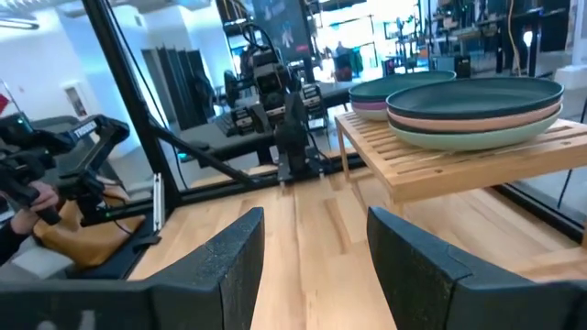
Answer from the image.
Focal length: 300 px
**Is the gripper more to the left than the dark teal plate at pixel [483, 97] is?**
Yes.

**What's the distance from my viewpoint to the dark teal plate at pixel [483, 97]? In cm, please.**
Approximately 43.8 cm.

